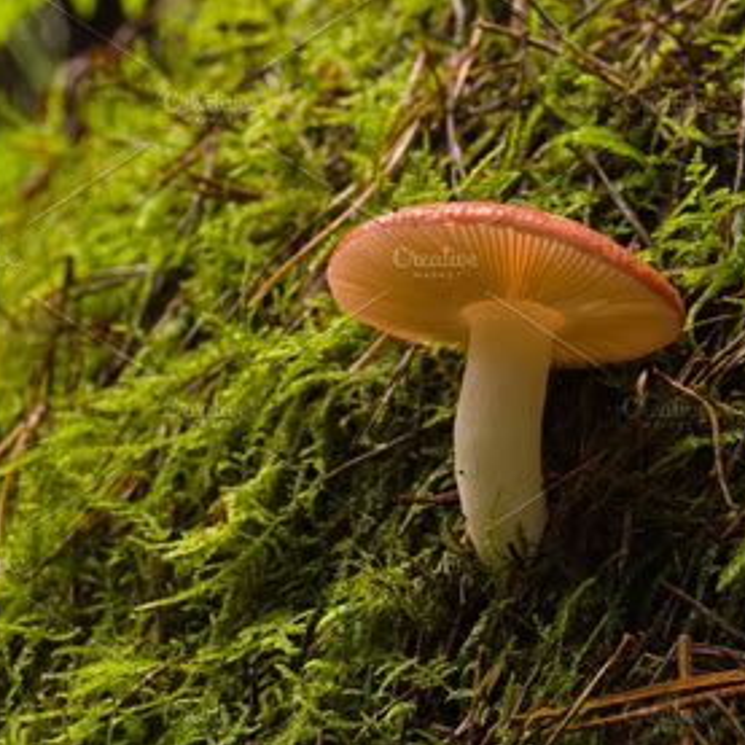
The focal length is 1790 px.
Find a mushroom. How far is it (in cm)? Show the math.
Position in the image: (504, 332)
Endpoints: (463, 203), (533, 552)
Size in pixels = sqrt((533 - 463)**2 + (552 - 203)**2) = 356 px
True size ~ 6.1 cm
Depth = focal length * true size / size in pixels = 1790 * 6.1 / 356 = 30.7 cm
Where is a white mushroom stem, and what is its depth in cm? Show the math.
Position in the image: (501, 431)
Endpoints: (501, 566), (504, 305)
Size in pixels = sqrt((504 - 501)**2 + (566 - 305)**2) = 261 px
True size ~ 4.5 cm
Depth = focal length * true size / size in pixels = 1790 * 4.5 / 261 = 30.9 cm
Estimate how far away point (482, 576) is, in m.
0.312
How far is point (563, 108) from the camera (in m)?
0.360
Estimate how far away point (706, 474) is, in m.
0.309
